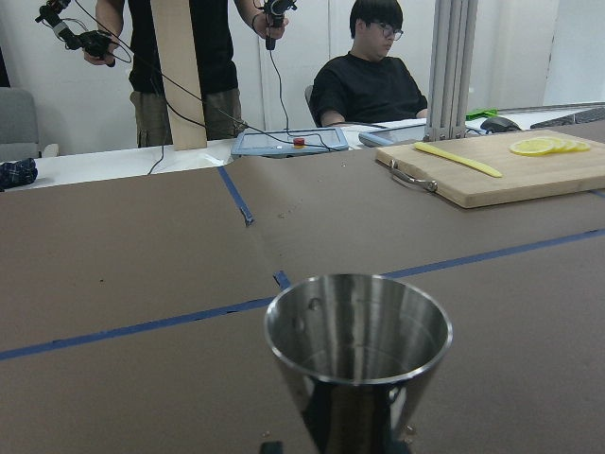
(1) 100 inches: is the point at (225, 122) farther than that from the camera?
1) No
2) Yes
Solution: 1
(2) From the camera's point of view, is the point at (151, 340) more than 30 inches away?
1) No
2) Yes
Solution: 1
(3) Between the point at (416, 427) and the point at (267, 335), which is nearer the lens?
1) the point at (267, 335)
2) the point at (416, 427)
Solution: 1
